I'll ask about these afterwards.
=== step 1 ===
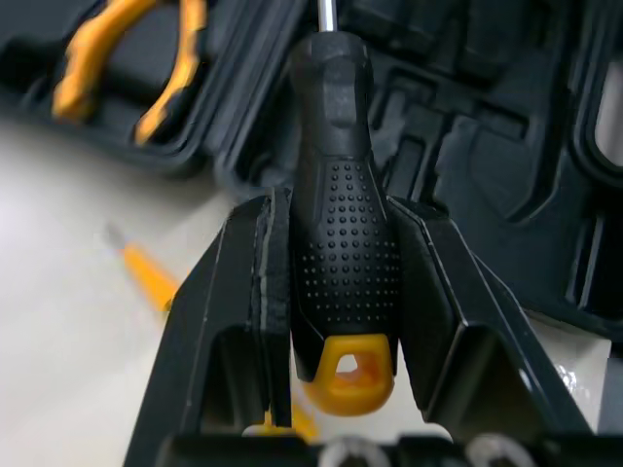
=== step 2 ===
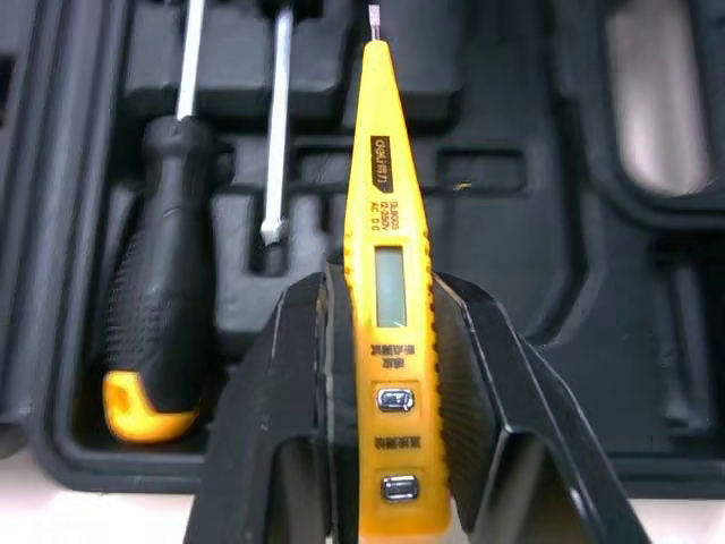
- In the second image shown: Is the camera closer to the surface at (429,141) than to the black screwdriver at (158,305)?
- no
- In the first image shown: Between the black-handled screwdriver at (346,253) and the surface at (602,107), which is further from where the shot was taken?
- the surface at (602,107)
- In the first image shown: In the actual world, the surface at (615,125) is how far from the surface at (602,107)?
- 1.2 cm
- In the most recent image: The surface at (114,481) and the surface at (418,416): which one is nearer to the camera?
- the surface at (418,416)
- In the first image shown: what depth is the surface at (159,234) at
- 17.9 cm
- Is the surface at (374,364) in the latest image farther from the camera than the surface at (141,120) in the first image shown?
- no
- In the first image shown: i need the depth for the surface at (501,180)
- 18.2 cm
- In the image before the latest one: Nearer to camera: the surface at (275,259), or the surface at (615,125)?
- the surface at (275,259)
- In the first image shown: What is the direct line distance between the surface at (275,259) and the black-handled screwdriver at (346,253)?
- 1.5 cm
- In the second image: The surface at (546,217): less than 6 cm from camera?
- no
